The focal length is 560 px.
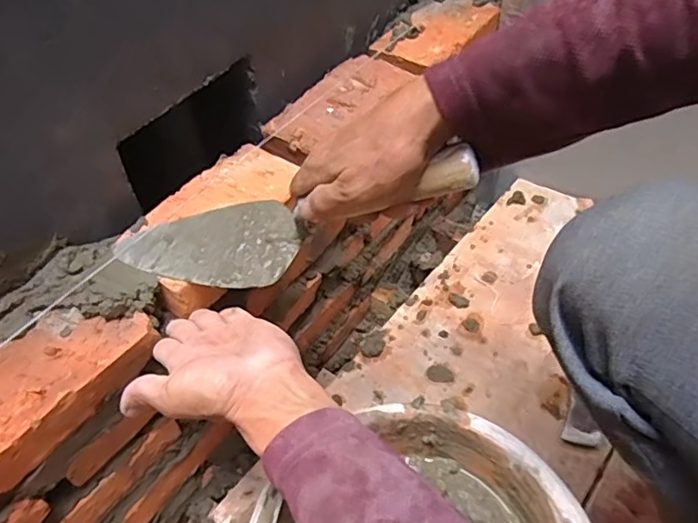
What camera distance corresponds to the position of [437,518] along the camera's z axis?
0.28 meters

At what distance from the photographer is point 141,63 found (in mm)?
468

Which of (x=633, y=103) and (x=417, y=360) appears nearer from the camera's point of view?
(x=633, y=103)

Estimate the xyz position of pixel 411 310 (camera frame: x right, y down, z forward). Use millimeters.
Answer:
(84, 67, 776)

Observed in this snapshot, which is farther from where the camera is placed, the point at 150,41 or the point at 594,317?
the point at 150,41

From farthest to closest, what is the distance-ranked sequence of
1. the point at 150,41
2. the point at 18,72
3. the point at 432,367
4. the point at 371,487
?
the point at 432,367, the point at 150,41, the point at 18,72, the point at 371,487

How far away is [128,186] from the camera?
50.5 centimetres

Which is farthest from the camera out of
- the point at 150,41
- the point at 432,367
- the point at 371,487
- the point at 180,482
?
the point at 432,367

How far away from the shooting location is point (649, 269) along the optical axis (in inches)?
11.88

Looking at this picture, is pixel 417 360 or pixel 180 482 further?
pixel 417 360

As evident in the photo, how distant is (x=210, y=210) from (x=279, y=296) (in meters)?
0.14

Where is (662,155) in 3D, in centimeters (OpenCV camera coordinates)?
(38.7, -13.0, 73.5)

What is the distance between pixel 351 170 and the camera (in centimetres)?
37.1

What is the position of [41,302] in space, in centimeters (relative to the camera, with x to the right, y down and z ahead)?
(-24.8, 3.3, 43.7)

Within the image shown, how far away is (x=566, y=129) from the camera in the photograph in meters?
0.37

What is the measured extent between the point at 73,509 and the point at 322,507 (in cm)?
29.3

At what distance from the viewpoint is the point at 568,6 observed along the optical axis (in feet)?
1.08

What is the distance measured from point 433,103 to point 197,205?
0.852 feet

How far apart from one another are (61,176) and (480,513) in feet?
1.43

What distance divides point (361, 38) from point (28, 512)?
2.099ft

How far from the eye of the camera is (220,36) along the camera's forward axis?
535 mm

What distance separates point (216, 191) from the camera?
534mm

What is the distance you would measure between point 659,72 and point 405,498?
0.27m
